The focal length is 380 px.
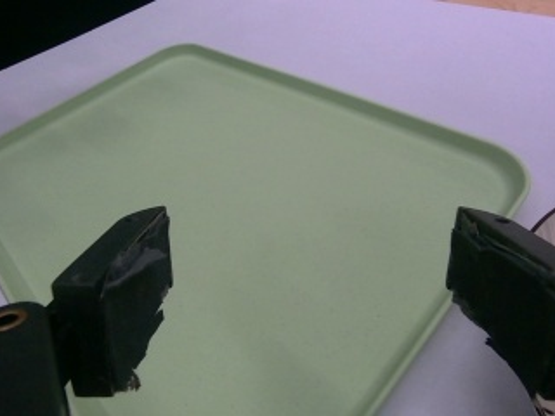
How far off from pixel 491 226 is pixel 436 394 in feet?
0.37

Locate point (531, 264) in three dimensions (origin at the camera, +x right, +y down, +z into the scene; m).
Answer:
(0.048, 0.011, 0.071)

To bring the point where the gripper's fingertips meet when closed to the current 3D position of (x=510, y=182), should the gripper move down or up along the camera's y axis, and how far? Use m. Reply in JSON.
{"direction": "up", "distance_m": 0.022}

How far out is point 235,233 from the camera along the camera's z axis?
0.24 metres

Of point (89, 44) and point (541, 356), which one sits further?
point (89, 44)

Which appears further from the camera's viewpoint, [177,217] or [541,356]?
[177,217]

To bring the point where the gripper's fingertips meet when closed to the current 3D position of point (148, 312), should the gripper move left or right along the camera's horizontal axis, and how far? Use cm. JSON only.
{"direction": "left", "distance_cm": 3.6}

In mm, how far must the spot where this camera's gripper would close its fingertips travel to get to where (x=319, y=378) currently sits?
94

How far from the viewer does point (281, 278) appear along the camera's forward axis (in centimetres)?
21.2

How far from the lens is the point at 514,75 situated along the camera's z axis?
31.0 centimetres

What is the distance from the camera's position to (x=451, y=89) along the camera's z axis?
0.31m

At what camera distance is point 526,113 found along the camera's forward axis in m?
0.28

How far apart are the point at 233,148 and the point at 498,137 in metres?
0.19

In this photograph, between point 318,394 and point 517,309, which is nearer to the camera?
point 517,309

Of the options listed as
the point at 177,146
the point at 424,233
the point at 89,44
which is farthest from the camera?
the point at 89,44

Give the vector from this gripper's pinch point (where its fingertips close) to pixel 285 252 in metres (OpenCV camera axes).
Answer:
(-0.004, 0.020, 0.111)

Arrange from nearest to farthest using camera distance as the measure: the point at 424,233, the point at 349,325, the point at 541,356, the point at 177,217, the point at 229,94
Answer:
the point at 541,356
the point at 349,325
the point at 424,233
the point at 177,217
the point at 229,94

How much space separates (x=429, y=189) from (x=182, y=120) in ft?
0.70

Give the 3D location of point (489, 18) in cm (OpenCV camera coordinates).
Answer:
(21.6, -19.3, 38.0)

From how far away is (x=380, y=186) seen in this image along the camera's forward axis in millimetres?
247

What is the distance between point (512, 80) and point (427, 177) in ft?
0.46

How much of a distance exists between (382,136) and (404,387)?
0.18m

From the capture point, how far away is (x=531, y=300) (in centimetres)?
6.9

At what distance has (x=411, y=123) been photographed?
273 millimetres

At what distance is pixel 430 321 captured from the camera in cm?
17.5

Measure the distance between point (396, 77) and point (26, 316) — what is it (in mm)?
337

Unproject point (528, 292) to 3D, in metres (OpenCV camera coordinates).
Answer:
(0.047, 0.016, 0.070)
